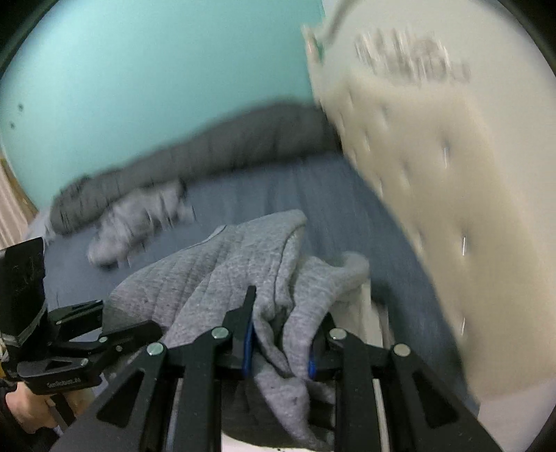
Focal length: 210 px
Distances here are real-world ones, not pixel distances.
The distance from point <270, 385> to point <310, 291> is 5.0 centimeters.
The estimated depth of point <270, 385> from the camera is 7.6 centimeters.
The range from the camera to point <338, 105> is 59.4 centimeters.
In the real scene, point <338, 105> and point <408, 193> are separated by 42.9 centimeters, point to point.
